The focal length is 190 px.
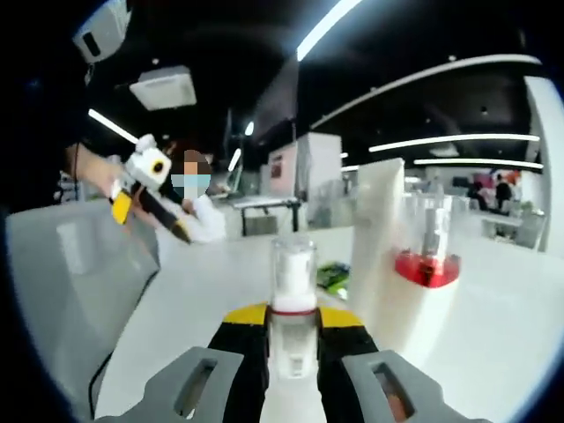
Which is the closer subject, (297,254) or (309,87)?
(297,254)

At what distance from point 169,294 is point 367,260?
312mm

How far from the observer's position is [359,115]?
11.363 feet

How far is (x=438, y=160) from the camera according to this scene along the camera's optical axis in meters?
3.560

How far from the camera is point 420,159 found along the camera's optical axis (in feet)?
12.872

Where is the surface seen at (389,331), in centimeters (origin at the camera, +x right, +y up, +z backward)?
(6.1, -7.1, -9.3)

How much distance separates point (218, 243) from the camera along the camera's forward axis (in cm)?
58.1

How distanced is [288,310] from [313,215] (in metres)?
4.490

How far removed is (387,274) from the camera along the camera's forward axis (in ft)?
0.348

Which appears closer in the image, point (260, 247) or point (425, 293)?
point (425, 293)

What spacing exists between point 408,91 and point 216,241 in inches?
139.24

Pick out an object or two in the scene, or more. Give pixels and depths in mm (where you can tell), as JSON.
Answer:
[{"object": "clear bottle", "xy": [292, 304]}, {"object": "pump bottle", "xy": [429, 264], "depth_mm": 78}, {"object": "held bottle", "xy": [293, 280], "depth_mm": 99}]

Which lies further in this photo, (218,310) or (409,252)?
(218,310)

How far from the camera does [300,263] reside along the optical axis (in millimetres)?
99

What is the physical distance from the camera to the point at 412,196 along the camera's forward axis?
98 mm

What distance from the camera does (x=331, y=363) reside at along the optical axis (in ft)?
0.179

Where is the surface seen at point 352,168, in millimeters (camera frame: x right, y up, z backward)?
(1676, 1479, -5034)

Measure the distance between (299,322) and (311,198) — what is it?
4.467 metres
